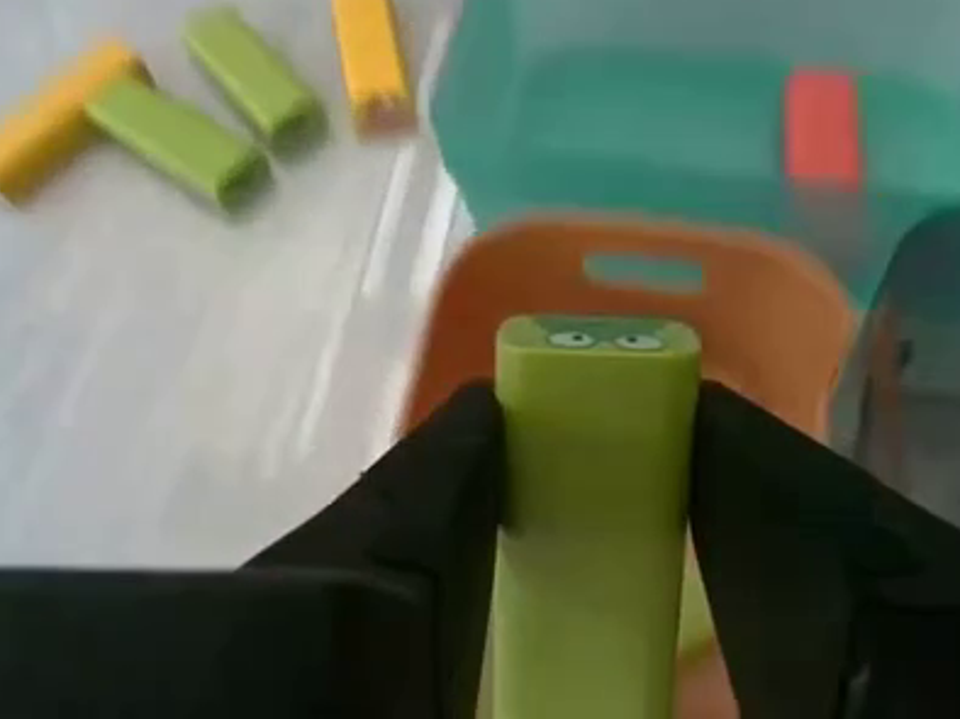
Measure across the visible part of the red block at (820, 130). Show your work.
Actual size: about 2.5 cm
Endpoints: (785, 130), (858, 130)
Size in pixels = 858 - 785 = 73 px
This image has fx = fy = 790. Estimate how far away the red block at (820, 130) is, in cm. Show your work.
Depth = focal length * actual size / size in pixels = 790 * 2.5 / 73 = 27.1 cm
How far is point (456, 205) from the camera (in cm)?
28.6
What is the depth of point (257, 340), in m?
0.264
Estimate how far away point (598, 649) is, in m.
0.098
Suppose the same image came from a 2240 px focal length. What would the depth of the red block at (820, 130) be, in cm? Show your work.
Depth = focal length * actual size / size in pixels = 2240 * 2.5 / 73 = 76.7 cm
